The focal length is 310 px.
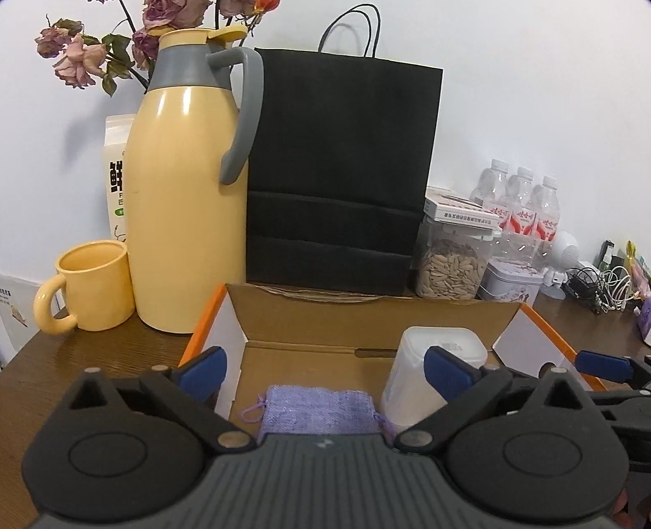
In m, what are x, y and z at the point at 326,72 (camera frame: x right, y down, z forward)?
(0.001, -0.246, 0.344)

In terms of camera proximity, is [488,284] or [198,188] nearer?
[198,188]

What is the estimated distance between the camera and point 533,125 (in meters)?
0.445

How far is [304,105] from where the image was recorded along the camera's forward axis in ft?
1.181

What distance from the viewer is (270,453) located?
0.176 ft

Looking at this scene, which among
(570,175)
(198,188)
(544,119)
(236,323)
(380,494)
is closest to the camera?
(380,494)

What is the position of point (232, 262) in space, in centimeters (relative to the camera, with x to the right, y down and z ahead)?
(-9.7, -0.2, 31.5)

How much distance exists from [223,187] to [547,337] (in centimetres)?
35.2

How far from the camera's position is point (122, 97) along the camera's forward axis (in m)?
0.425

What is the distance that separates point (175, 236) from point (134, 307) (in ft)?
0.423

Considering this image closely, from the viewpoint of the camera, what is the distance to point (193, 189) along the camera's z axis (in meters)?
0.254

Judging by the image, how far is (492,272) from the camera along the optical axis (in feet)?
1.436

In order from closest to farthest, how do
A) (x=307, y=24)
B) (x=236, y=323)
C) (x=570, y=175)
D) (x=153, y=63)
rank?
(x=236, y=323)
(x=153, y=63)
(x=307, y=24)
(x=570, y=175)

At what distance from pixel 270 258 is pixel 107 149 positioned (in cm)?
27.0

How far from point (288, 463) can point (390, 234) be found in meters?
0.384

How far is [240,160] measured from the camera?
0.249 metres

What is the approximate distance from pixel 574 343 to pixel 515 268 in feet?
0.534

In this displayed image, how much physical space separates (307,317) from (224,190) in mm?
142

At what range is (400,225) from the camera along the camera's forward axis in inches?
16.04

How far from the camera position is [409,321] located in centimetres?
30.0

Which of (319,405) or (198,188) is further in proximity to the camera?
(198,188)

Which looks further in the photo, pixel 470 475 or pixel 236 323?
pixel 236 323

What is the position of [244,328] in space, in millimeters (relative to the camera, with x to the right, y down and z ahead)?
(-79, 62, 293)
